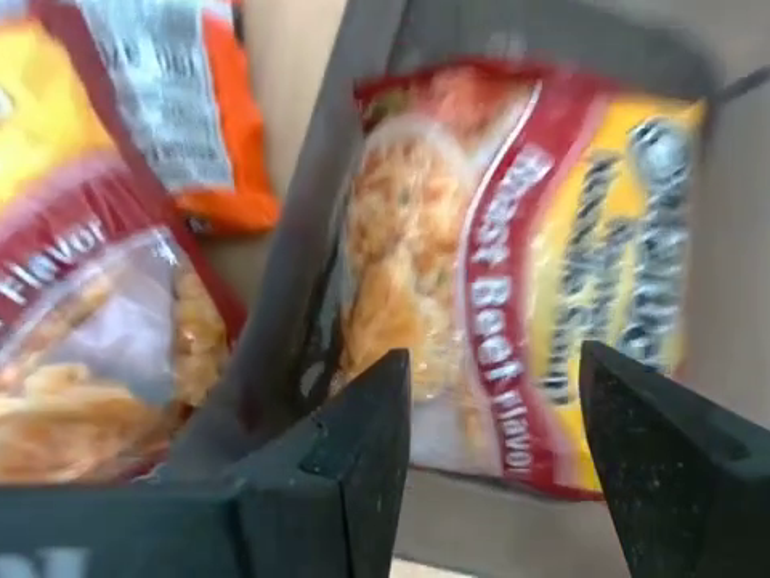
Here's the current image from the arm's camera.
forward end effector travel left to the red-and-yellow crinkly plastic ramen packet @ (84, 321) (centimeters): 0.7
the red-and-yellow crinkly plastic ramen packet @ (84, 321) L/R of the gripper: left
